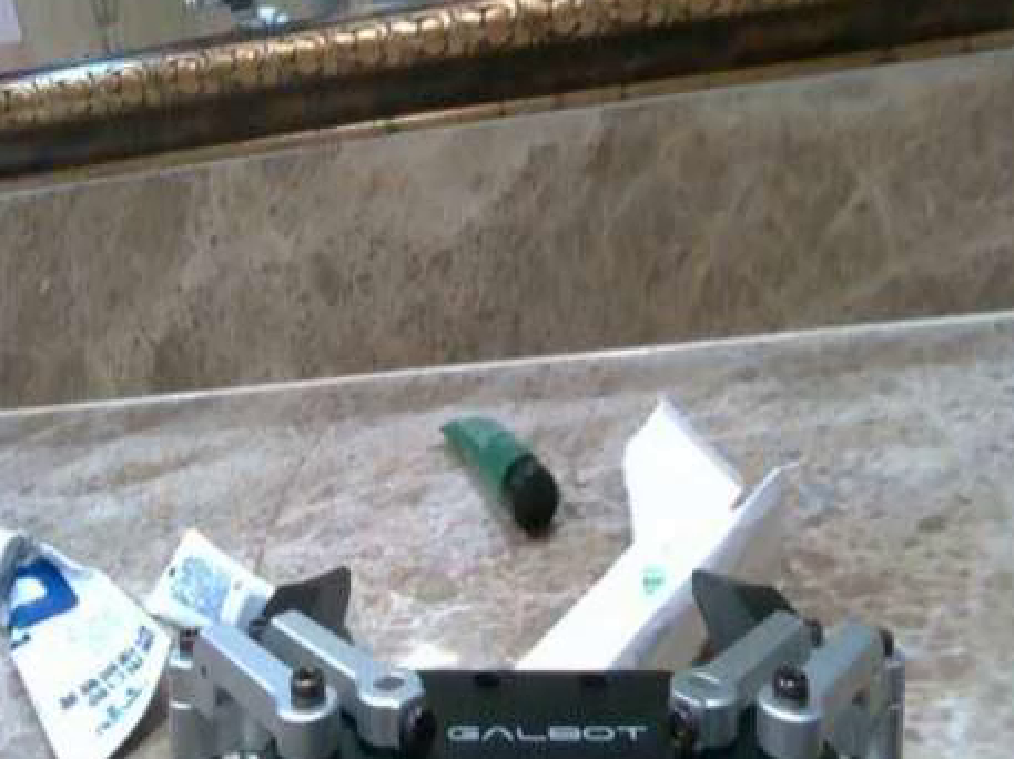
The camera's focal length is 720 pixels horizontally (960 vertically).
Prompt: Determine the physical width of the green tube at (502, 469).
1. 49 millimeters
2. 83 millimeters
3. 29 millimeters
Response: 3. 29 millimeters

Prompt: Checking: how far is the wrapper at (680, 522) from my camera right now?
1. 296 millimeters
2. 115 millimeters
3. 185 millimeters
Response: 1. 296 millimeters

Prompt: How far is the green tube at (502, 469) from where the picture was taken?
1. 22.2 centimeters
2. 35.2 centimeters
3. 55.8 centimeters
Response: 2. 35.2 centimeters

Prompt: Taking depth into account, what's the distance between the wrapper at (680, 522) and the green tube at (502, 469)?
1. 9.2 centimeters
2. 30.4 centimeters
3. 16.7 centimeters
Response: 1. 9.2 centimeters

